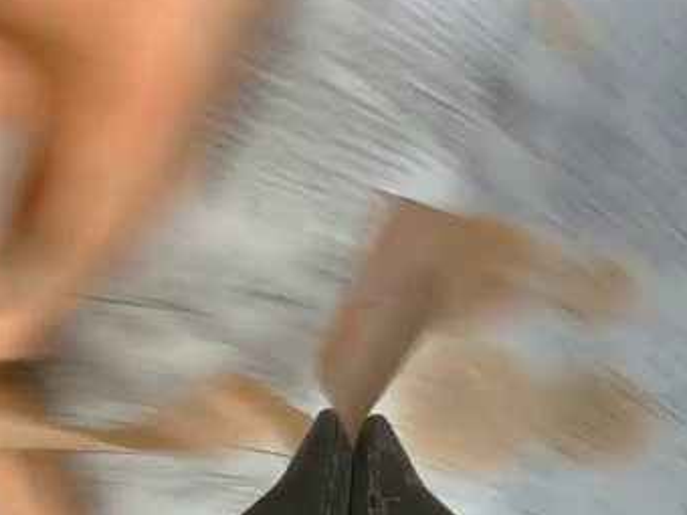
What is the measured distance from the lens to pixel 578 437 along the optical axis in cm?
26.7

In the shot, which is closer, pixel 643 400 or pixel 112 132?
pixel 643 400

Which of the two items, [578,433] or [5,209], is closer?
[578,433]

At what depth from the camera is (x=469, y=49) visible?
0.273m

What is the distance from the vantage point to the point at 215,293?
0.301 meters

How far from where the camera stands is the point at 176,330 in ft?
1.003

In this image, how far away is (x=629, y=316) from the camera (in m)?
0.262

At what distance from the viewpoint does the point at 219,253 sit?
0.300 metres

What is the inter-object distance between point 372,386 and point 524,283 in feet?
0.195

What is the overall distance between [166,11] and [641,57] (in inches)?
5.84

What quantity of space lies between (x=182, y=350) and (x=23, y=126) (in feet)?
0.296

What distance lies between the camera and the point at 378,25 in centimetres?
28.1

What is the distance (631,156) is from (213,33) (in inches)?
5.44

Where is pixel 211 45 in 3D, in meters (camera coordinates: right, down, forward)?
(-0.043, -0.069, 0.292)

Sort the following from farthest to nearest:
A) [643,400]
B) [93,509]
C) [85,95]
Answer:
[93,509] → [85,95] → [643,400]

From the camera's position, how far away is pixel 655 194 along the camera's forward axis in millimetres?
259

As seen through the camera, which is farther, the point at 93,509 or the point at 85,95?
the point at 93,509

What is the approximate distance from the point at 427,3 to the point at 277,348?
0.121 meters

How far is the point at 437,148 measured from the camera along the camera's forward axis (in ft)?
0.909

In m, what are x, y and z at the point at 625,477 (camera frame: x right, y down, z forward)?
(0.087, 0.068, 0.263)

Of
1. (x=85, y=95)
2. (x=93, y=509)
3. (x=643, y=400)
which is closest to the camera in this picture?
(x=643, y=400)

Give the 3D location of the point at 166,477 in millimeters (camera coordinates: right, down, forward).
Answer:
(-63, 79, 309)

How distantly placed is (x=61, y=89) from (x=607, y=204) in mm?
177
